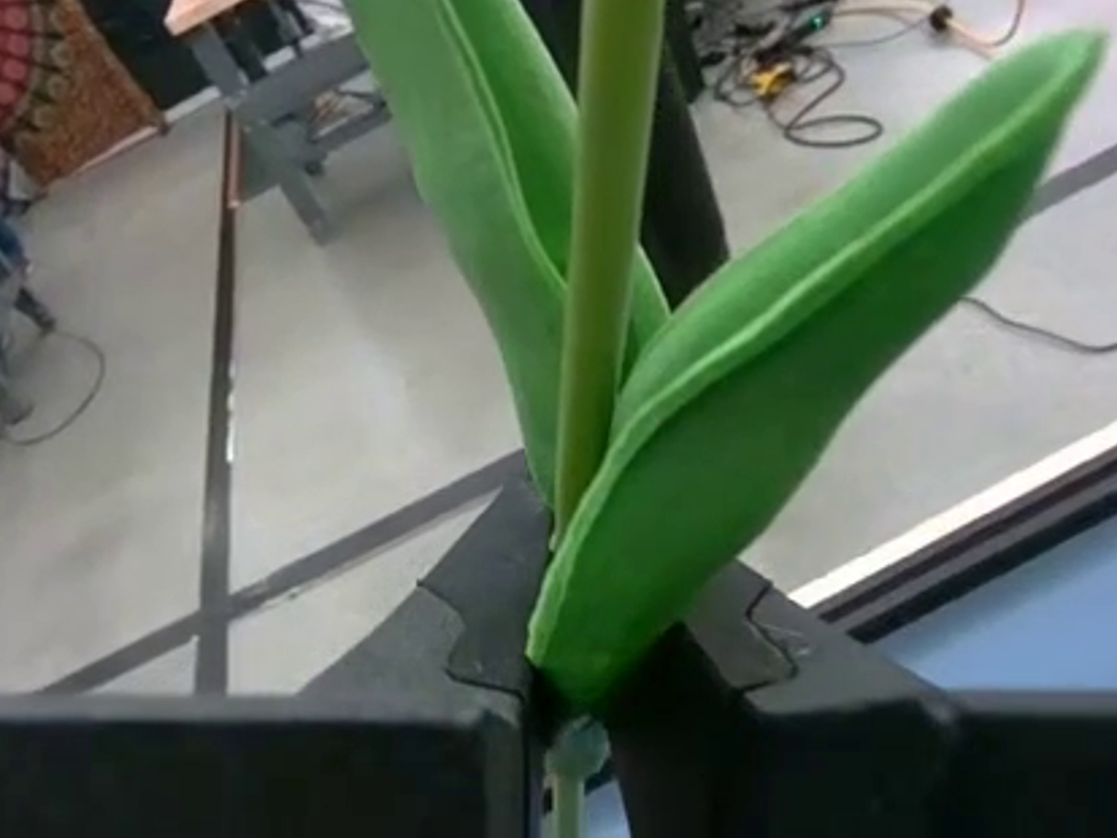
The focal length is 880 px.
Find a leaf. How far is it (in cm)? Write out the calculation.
Location: (755, 374)
Edges: (722, 273), (862, 392)
Apparent size = sqrt((862 - 722)^2 + (392 - 273)^2) = 184 px
Real size: about 1.4 cm
Depth = focal length * real size / apparent size = 880 * 1.4 / 184 = 6.7 cm
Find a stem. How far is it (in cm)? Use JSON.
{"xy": [623, 104], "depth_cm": 6.5}
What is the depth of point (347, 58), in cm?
267.7
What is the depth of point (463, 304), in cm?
229.6
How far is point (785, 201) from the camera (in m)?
2.075
